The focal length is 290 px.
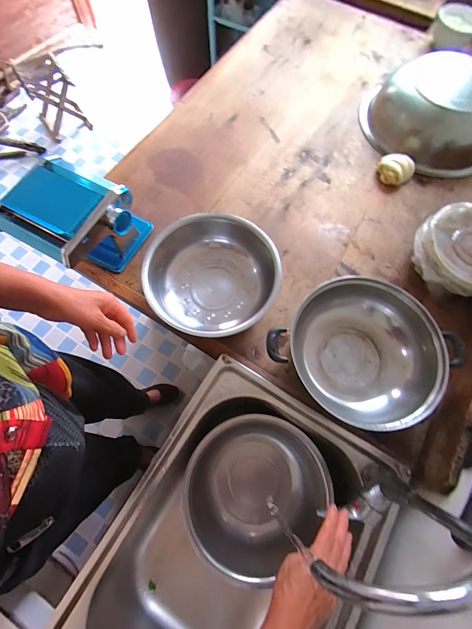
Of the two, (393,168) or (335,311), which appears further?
(393,168)

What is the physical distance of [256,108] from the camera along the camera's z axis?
795 millimetres

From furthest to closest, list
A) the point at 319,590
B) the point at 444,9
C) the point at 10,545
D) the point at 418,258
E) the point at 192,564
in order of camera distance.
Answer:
the point at 444,9 → the point at 192,564 → the point at 418,258 → the point at 319,590 → the point at 10,545

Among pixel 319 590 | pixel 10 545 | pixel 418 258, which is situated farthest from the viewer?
pixel 418 258

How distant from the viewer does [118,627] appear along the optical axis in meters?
0.49

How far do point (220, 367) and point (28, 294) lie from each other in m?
0.32

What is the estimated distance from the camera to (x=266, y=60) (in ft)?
2.90

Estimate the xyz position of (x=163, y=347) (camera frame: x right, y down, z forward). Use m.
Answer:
(-0.321, 0.146, 1.265)

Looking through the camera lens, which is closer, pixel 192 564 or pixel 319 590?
pixel 319 590

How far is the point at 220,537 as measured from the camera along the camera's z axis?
571 mm

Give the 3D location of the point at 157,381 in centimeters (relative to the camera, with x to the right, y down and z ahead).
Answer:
(-32.9, 28.3, 120.3)

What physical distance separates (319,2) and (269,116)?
23.49 inches

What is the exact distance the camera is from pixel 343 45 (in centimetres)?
92.0

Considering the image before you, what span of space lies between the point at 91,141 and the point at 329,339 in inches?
72.68

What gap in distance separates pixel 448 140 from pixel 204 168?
610 mm

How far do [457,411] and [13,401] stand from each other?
59.6 cm

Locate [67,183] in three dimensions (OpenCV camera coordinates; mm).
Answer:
(-302, -235, 515)

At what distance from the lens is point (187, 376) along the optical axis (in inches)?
47.89

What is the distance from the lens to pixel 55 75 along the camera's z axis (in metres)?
1.46

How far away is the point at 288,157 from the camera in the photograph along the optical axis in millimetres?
729

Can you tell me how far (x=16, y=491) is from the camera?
0.25 m

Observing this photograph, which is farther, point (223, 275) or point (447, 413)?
point (223, 275)

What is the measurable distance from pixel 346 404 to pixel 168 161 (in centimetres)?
67.7
